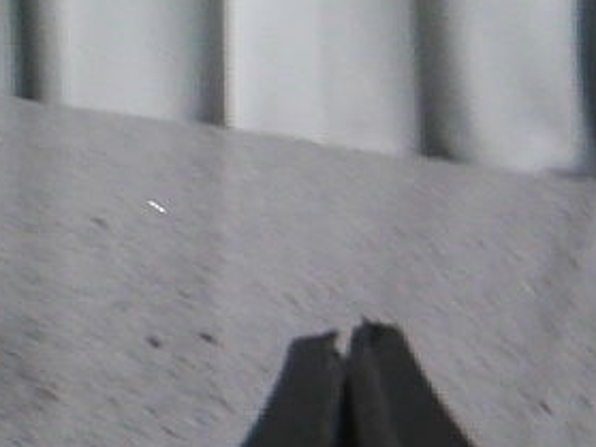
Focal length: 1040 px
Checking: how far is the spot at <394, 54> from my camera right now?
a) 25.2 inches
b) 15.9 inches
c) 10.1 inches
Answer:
a
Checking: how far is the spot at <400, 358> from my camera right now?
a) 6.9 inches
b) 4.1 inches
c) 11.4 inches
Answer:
b
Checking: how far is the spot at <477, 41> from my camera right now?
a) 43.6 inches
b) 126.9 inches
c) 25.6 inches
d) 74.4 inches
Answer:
c
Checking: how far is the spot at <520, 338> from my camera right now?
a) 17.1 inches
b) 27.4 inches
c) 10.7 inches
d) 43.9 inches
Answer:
a
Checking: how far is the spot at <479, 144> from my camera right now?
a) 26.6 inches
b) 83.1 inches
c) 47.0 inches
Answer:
a
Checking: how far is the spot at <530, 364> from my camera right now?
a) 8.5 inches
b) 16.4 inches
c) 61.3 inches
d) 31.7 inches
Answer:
b
